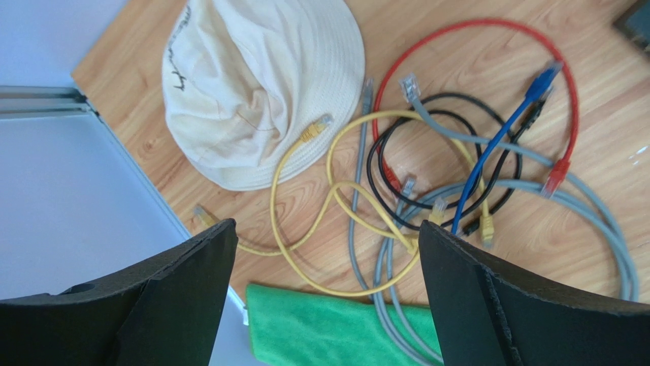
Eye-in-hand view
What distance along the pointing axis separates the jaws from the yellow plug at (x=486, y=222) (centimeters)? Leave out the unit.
12

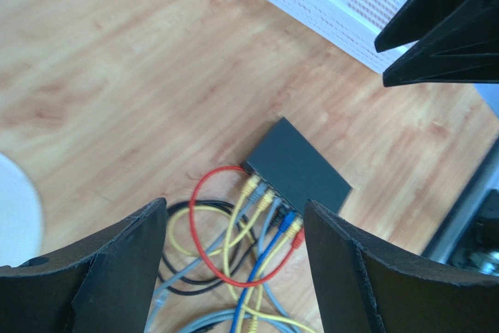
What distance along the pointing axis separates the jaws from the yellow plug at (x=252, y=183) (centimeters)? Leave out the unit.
17

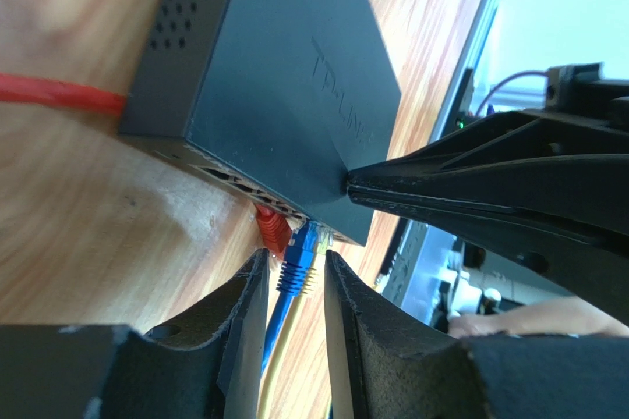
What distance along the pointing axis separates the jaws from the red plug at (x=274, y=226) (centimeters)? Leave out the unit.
3

